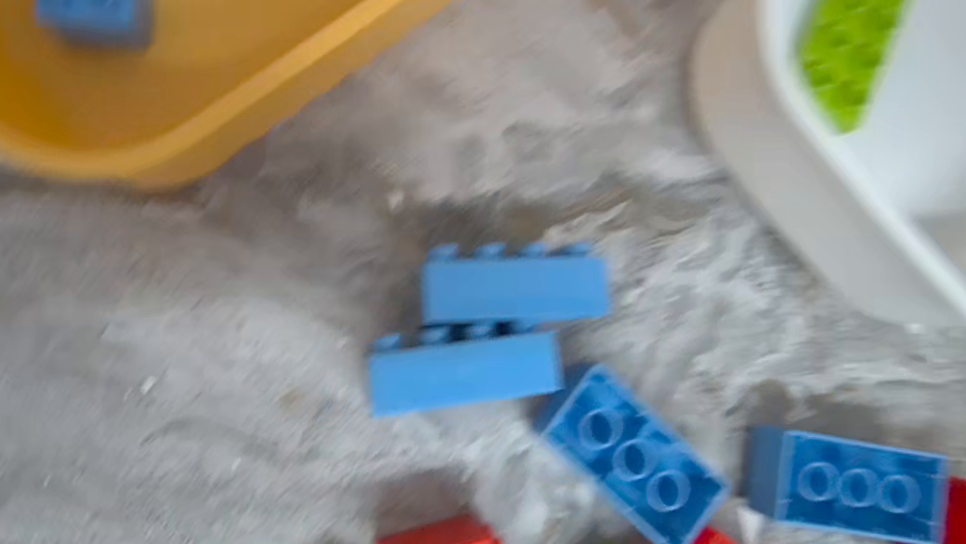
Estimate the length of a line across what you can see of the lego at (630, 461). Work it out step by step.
Physical span ~ 3.1 cm
Edges: (602, 491), (666, 426)
Span in the image = sqrt((666 - 602)**2 + (491 - 426)**2) = 91 px
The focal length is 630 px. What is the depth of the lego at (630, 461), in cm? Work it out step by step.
Distance from the camera = focal length * physical span / span in the image = 630 * 3.1 / 91 = 21.5 cm
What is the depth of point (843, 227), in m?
0.210
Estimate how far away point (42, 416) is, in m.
0.224
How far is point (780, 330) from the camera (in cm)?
25.2
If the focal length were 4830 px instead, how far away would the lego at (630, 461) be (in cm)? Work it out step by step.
Distance from the camera = focal length * physical span / span in the image = 4830 * 3.1 / 91 = 164.5 cm
